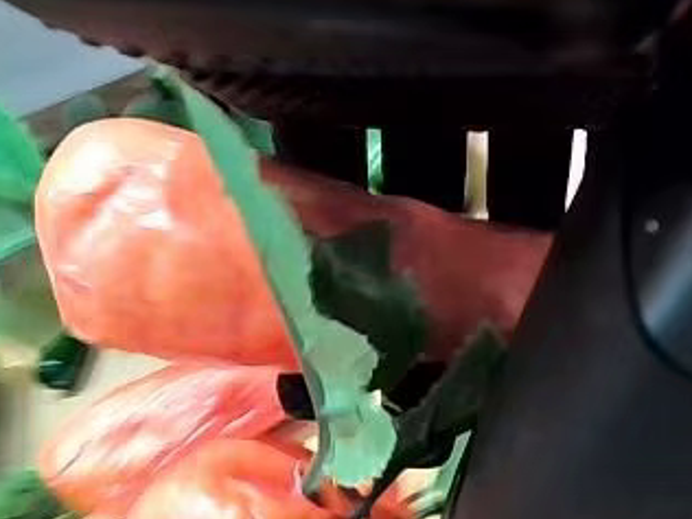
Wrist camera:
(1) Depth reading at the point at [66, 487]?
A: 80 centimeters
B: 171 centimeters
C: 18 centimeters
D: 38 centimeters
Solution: C
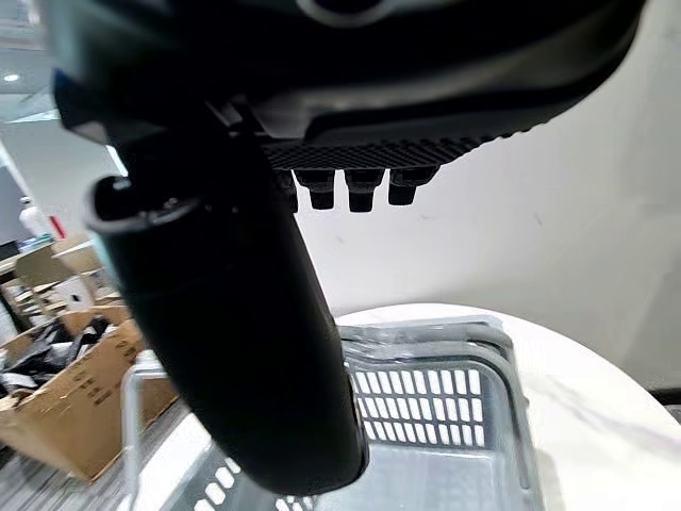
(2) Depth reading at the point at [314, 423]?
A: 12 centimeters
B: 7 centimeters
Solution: B
